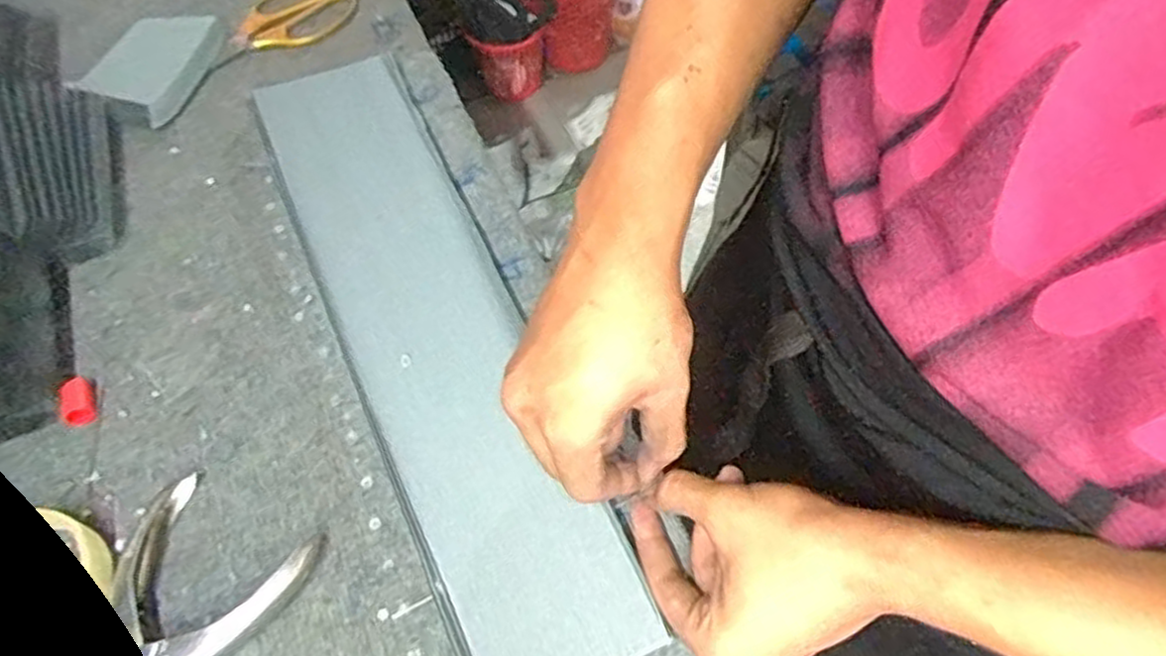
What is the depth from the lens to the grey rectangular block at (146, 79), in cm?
62.1
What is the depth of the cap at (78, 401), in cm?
46.3
